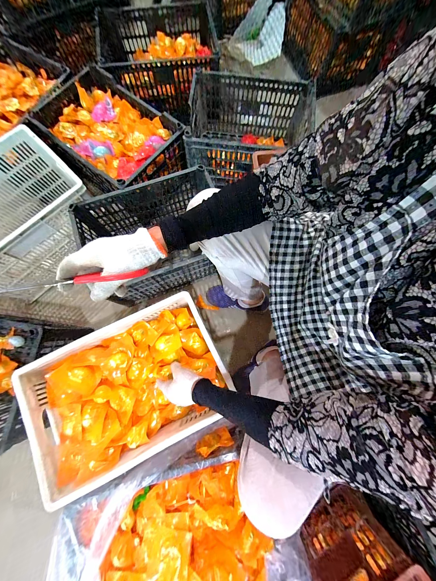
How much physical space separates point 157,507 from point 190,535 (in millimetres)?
85

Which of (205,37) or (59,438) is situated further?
(205,37)

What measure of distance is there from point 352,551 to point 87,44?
2144 mm

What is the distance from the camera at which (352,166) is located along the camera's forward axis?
21.1 cm

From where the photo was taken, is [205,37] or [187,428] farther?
[205,37]

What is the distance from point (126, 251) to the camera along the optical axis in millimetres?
275

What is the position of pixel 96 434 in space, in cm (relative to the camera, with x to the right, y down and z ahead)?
(-29.2, 34.7, 46.8)

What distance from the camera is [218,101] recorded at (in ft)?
2.572

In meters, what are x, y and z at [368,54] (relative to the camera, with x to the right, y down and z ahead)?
(0.649, -1.017, 0.840)

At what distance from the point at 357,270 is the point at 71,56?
160.9cm

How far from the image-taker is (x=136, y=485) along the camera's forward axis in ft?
1.438

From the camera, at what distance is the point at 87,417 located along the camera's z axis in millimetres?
475

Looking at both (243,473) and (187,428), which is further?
(187,428)

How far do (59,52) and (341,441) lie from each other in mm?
1726

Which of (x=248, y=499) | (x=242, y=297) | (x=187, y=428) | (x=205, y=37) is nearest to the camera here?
(x=248, y=499)

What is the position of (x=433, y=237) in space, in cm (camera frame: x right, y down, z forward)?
(17.8, -4.4, 16.1)

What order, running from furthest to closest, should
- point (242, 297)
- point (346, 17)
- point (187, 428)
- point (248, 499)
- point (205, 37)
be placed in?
point (205, 37), point (346, 17), point (242, 297), point (187, 428), point (248, 499)

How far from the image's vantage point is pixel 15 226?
79.4 centimetres

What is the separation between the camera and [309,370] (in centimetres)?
39.2

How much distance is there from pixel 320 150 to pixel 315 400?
1.083 feet

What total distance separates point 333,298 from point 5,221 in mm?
1144

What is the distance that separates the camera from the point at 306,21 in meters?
0.857

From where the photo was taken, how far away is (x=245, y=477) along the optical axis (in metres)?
0.329
